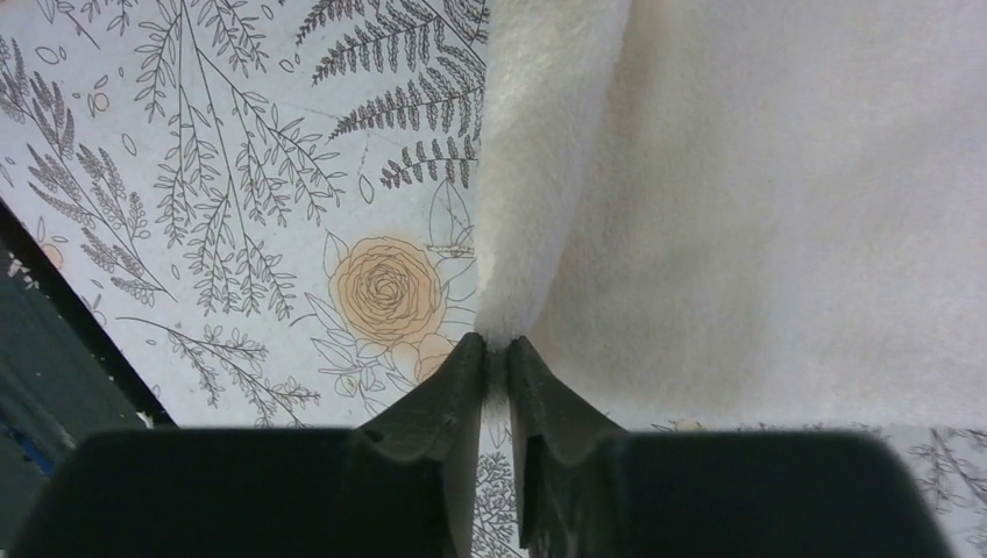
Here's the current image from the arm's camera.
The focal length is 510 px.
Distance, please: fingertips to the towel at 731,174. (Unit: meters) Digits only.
0.083
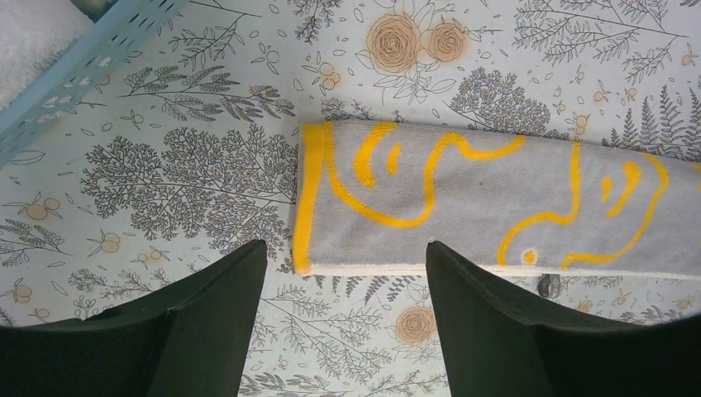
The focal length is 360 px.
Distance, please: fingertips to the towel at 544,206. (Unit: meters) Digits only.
0.235
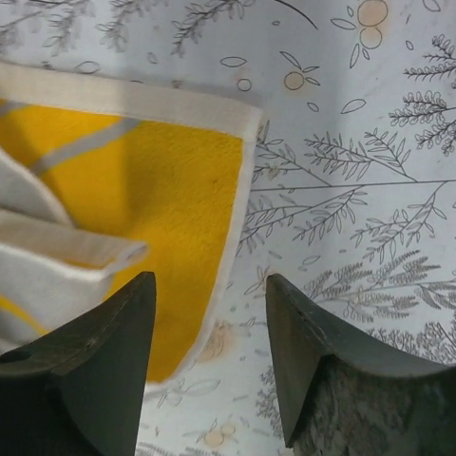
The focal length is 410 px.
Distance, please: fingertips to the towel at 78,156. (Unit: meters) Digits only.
0.098
